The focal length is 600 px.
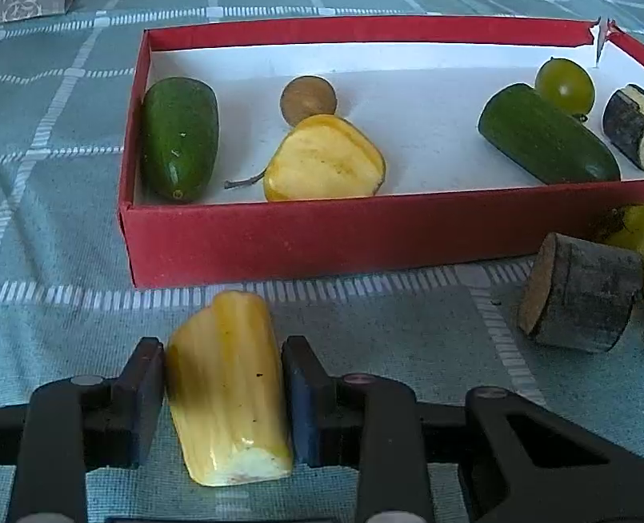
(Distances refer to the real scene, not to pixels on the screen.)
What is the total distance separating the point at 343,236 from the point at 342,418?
0.327ft

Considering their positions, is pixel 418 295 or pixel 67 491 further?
pixel 418 295

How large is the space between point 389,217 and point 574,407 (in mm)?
86

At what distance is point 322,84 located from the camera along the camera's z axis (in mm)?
277

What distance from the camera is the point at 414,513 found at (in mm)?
68

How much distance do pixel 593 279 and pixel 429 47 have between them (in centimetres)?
23.3

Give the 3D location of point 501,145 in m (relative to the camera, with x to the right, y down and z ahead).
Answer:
(0.087, -0.053, 0.273)

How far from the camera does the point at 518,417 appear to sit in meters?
0.09

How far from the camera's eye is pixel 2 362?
16.6cm

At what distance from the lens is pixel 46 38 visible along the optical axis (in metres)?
0.40

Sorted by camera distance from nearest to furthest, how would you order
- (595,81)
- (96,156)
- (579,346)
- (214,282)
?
(579,346) → (214,282) → (96,156) → (595,81)

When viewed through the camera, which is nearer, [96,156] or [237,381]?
[237,381]

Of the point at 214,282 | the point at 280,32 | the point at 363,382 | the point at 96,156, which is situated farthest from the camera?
the point at 280,32

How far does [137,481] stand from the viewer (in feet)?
0.46

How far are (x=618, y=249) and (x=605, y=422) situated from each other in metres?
0.05

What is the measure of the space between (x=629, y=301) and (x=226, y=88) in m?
0.24

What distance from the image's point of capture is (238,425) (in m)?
0.12

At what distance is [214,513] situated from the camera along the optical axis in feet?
0.44

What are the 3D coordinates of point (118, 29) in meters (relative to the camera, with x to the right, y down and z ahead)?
(-0.152, -0.177, 0.413)

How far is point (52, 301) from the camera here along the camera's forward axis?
7.38 inches

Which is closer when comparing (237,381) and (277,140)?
(237,381)

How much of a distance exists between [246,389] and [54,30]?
0.40 metres

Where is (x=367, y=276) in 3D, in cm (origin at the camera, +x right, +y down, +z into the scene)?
(1.6, 0.5, 21.2)
